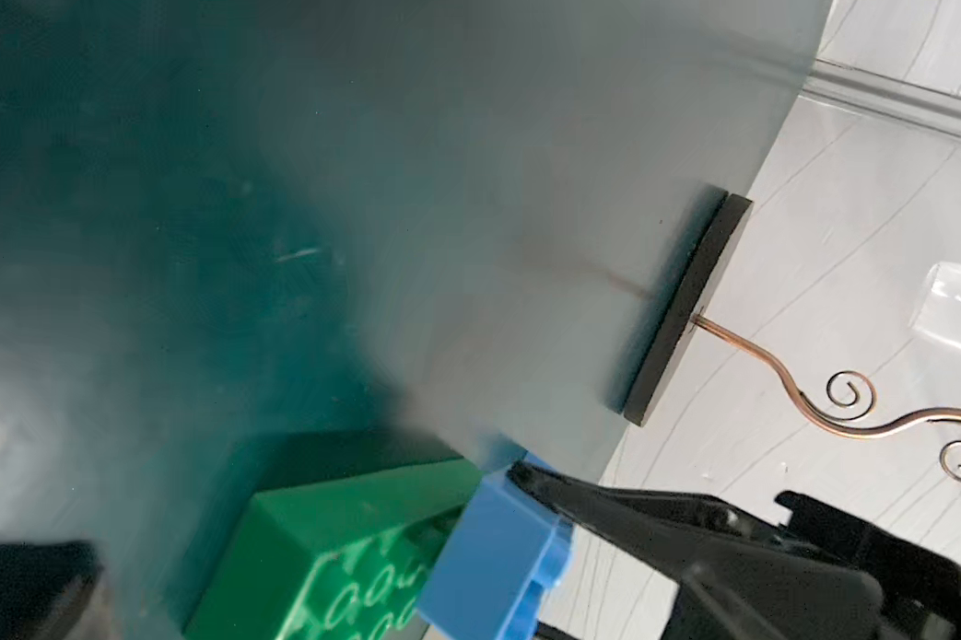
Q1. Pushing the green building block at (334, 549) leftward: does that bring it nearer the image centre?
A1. No

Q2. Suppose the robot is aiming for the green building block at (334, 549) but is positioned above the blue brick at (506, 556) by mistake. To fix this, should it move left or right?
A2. Left

